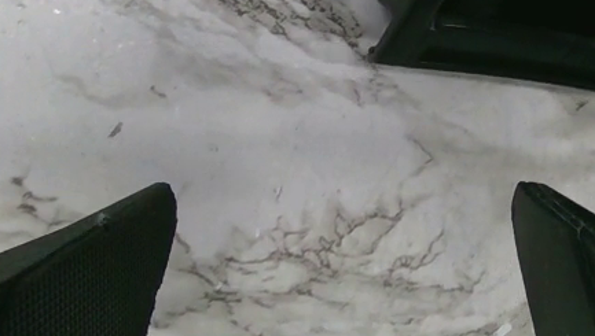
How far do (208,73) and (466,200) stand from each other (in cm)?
12.8

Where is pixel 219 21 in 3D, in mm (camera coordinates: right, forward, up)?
(-28, 221, 54)

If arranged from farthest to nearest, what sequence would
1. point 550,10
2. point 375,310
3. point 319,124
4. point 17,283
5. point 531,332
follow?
point 531,332 > point 375,310 > point 319,124 > point 550,10 > point 17,283

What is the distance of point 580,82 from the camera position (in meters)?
0.24

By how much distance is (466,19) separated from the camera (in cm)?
18.9

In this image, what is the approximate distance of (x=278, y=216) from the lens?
0.24 m

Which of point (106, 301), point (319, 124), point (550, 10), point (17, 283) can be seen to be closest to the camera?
point (17, 283)

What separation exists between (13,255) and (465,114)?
0.650 ft

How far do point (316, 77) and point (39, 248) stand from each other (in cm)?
14.8

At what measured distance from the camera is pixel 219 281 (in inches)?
9.60

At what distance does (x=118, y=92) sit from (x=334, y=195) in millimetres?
92

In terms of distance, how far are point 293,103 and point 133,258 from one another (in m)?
0.12

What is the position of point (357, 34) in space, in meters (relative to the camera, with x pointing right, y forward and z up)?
(0.025, 0.236, 0.054)

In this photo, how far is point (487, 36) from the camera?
19.8 cm

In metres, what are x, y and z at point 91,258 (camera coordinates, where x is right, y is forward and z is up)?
(-0.035, 0.109, -0.015)

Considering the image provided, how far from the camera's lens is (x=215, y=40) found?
0.729 ft

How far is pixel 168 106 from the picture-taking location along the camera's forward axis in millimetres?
223

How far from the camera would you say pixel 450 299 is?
27.6 cm

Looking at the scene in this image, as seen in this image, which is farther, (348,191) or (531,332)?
(531,332)

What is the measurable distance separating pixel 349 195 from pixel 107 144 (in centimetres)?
9.6

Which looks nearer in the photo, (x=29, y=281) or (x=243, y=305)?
(x=29, y=281)

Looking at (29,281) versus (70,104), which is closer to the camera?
(29,281)

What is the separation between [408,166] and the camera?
254 mm
